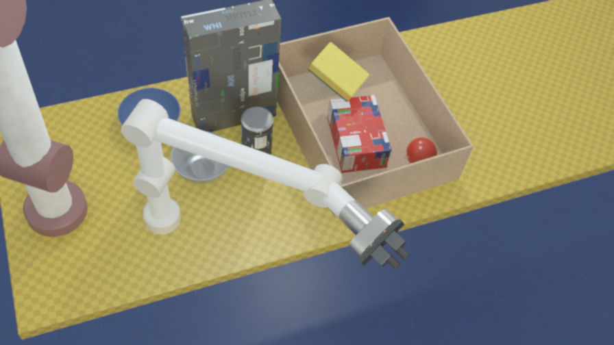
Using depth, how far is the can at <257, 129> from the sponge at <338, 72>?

about 0.24 meters

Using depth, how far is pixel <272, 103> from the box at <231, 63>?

about 0.18 meters

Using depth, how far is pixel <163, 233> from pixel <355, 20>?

about 1.75 meters

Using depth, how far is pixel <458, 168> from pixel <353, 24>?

about 1.54 meters

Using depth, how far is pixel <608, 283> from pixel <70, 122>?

about 1.75 meters

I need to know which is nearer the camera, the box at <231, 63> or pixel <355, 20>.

the box at <231, 63>

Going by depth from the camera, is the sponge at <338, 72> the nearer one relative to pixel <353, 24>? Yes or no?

yes

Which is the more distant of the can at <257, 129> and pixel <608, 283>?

pixel <608, 283>

